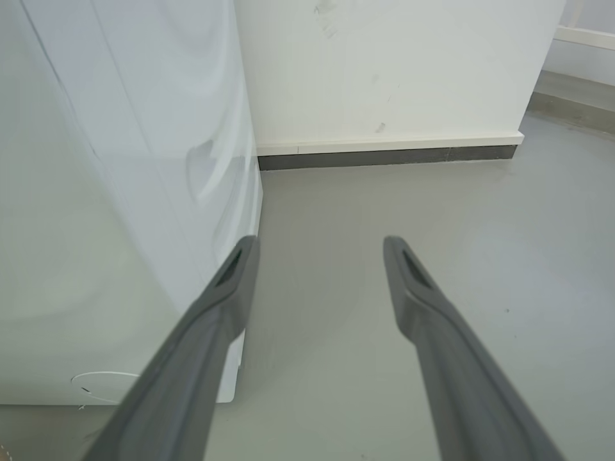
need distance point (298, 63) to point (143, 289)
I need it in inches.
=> Approx. 25.0 inches
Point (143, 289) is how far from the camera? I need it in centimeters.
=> Approx. 23.4 centimeters
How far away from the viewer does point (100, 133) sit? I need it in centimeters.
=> Approx. 15.7 centimeters
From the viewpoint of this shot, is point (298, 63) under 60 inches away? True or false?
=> True
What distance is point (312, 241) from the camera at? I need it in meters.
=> Approx. 0.672 meters
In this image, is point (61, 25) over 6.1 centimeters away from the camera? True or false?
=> True
